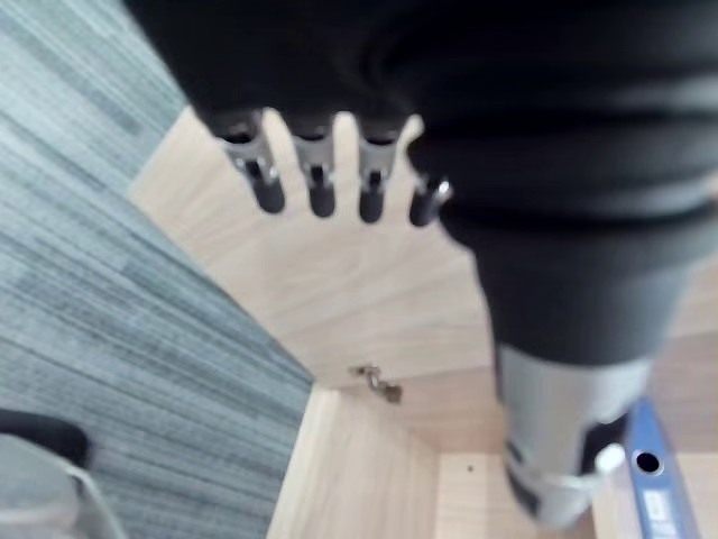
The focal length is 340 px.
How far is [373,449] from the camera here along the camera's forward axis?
613mm

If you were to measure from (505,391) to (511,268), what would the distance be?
3.4 cm

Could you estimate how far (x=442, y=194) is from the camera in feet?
0.33

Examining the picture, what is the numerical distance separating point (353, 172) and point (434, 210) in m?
0.20

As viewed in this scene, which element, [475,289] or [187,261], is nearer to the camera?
[475,289]

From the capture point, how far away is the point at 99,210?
1.505 feet

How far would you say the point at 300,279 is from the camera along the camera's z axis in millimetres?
424

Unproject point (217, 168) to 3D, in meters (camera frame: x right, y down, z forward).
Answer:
(-0.155, -0.110, 0.348)

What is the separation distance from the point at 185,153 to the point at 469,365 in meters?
0.40

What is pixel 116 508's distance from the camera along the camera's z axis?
1.258 feet

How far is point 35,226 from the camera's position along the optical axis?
0.40 metres

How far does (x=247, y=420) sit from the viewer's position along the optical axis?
1.726 ft

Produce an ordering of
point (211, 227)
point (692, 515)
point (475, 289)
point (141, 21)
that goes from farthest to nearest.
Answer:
point (692, 515)
point (211, 227)
point (475, 289)
point (141, 21)

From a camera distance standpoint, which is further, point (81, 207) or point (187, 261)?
point (187, 261)

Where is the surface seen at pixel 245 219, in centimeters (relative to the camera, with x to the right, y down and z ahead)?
(-14.0, -6.5, 38.5)

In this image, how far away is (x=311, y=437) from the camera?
0.56 metres

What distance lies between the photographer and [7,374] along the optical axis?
0.35 m

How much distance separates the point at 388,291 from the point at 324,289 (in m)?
0.09

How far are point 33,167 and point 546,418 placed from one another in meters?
0.59

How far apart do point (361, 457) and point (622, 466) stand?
375 millimetres

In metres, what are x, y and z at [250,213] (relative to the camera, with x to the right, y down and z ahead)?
(-0.131, -0.070, 0.376)

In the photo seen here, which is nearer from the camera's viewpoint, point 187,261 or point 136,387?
point 136,387

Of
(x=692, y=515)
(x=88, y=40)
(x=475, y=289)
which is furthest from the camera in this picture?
(x=88, y=40)
